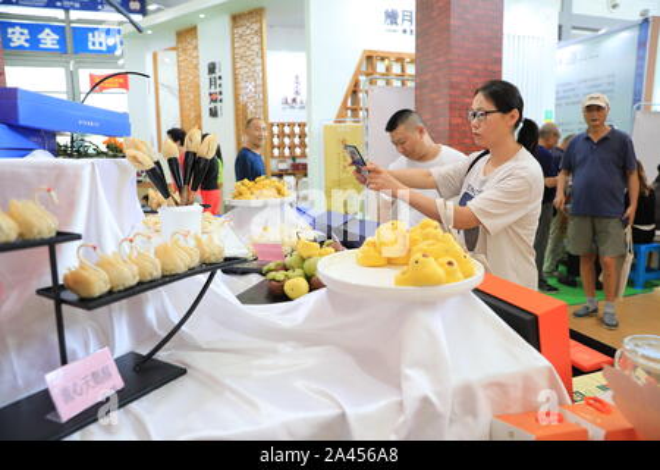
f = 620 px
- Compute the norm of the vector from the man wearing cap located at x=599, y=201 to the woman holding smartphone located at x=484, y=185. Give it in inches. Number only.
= 87.0
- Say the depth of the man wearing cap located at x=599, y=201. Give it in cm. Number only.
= 430.0
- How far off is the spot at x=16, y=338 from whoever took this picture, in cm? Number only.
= 152.1
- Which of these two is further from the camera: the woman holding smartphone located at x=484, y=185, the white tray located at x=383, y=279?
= woman holding smartphone
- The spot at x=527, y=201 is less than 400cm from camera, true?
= yep
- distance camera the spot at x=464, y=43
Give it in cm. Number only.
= 620.2
